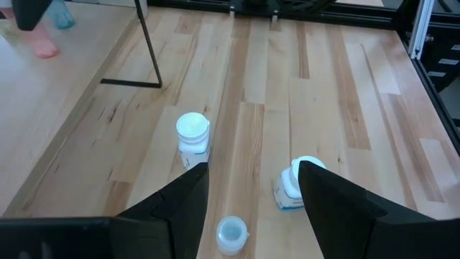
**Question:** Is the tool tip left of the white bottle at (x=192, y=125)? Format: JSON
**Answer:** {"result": false}

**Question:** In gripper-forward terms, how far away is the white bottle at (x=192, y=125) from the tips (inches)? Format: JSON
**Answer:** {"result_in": 6.8}

